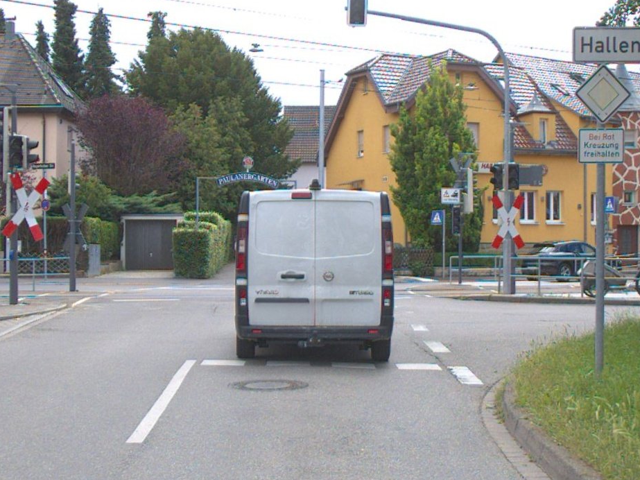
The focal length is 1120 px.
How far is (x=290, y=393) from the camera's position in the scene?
10462 millimetres

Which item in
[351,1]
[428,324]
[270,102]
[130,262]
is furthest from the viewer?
[270,102]

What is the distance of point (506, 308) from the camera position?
23.0 m

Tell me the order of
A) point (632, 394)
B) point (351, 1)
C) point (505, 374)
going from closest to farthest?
point (632, 394) < point (505, 374) < point (351, 1)

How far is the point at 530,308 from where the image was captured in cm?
2294

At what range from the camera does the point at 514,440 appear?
8.38 meters

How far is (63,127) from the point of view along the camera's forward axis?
183ft

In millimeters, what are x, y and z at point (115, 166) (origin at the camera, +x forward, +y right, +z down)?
(55316, -10165, -3471)

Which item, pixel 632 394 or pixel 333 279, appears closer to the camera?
pixel 632 394

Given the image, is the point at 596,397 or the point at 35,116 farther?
the point at 35,116

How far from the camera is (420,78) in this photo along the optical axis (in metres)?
54.7

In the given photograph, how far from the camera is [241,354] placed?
508 inches

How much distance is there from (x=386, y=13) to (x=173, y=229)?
27.2m

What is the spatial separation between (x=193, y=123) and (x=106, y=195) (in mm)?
11266

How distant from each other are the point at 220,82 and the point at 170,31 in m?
6.11

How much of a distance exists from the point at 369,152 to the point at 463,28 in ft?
102

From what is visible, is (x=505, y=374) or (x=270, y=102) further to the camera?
(x=270, y=102)

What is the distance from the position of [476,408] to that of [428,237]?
42683mm

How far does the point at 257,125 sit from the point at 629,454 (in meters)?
58.2

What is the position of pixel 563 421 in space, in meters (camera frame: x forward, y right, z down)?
(7.76, 1.68, 1.19)

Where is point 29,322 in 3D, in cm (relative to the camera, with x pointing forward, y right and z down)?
(1886, -492, 133)

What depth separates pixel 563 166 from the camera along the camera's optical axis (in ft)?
189

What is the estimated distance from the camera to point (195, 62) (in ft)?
211
